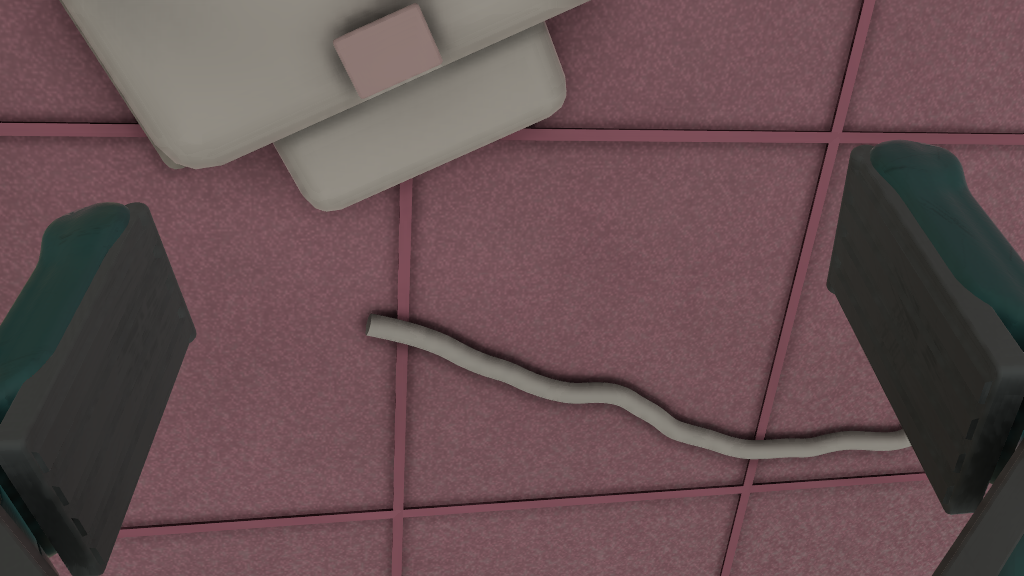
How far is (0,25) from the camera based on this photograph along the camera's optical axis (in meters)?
0.403

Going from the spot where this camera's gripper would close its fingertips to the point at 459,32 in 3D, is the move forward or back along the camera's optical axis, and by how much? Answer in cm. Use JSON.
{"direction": "forward", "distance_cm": 23.3}

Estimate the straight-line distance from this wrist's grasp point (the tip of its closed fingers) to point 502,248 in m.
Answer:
0.365

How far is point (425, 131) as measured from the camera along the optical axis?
0.407 meters

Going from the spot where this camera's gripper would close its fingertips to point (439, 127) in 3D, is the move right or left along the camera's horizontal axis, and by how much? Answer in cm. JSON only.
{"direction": "left", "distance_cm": 3.0}

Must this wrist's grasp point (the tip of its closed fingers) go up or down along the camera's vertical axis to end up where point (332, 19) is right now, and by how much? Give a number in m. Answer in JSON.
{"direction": "up", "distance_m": 0.095}

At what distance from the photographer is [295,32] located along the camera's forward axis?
1.169 feet

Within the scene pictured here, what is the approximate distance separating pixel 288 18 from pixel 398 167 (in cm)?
8.4

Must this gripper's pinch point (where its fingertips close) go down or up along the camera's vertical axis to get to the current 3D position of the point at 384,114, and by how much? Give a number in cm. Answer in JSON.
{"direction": "up", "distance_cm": 6.7}

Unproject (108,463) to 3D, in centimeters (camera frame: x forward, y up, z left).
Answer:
(11.2, -2.1, 4.8)

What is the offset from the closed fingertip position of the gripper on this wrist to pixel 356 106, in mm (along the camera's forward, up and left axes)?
(260, 70, 64)

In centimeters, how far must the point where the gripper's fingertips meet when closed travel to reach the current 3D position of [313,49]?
25.1

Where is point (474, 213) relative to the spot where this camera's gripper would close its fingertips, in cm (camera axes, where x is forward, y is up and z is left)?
(35.1, 3.2, 1.8)

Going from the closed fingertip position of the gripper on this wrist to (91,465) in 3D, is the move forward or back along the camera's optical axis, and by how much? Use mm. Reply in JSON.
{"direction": "back", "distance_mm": 27}

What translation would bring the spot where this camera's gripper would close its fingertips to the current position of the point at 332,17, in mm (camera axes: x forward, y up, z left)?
(220, 96, 67)

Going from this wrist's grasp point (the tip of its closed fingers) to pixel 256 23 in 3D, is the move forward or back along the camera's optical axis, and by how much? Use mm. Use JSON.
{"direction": "forward", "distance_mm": 216}

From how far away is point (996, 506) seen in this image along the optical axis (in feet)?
0.268

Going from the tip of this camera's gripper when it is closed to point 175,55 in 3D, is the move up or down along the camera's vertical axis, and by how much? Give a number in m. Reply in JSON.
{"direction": "up", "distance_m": 0.080}

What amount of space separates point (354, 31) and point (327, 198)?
9.0cm

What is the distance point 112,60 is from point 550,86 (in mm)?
176
